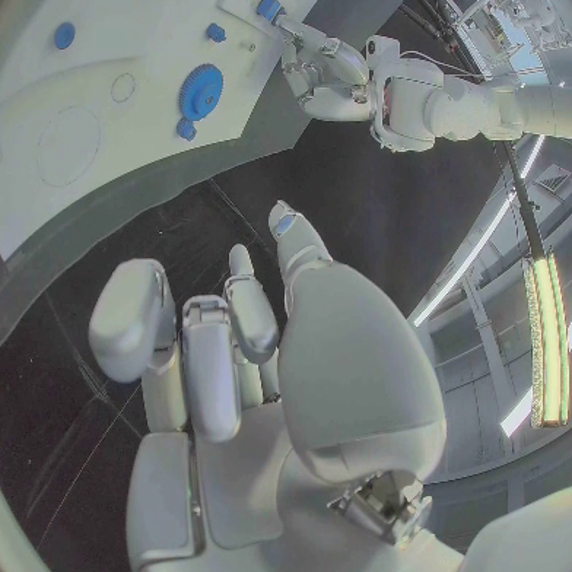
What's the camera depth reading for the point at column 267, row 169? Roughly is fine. Its depth is about 88 centimetres.
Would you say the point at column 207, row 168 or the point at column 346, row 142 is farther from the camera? The point at column 346, row 142 is deeper.
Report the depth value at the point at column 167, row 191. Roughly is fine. Roughly 28 centimetres from the viewpoint.
